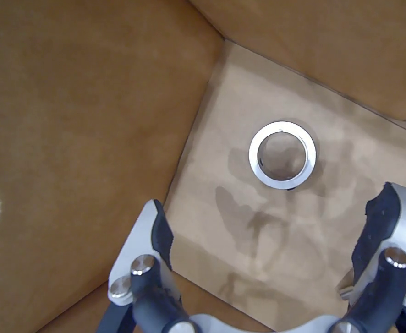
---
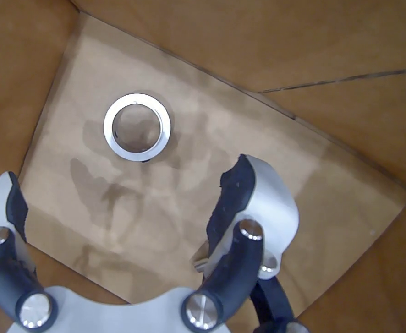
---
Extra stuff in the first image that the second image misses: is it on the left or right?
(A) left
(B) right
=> A
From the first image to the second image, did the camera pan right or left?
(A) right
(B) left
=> A
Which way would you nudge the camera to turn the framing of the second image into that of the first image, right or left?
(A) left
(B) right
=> A
